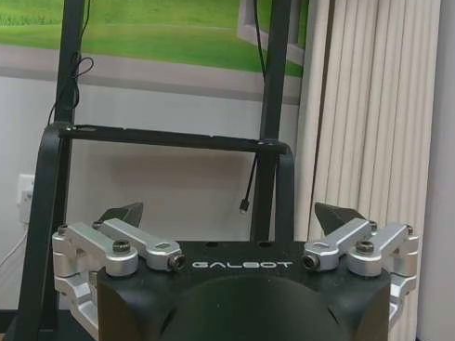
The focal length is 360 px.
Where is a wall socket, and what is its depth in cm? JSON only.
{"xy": [25, 179], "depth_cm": 97.5}
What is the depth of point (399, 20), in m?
0.984
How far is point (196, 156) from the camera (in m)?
1.055
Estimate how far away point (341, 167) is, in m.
0.971
